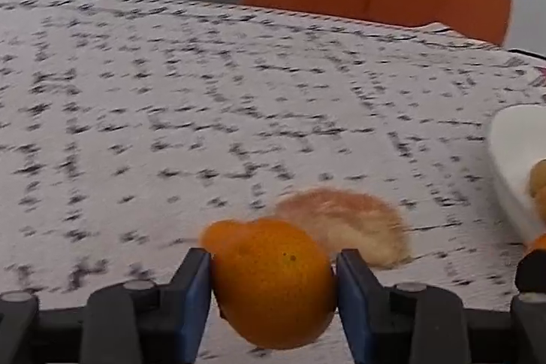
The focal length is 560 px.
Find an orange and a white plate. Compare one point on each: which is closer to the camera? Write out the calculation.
Orange: at (272, 277), depth: about 13.2 cm
White plate: at (526, 134), depth: about 35.8 cm
Comparison: 13.2 < 35.8
Answer: orange
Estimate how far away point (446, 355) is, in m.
0.076
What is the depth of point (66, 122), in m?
0.289
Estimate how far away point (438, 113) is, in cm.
40.4
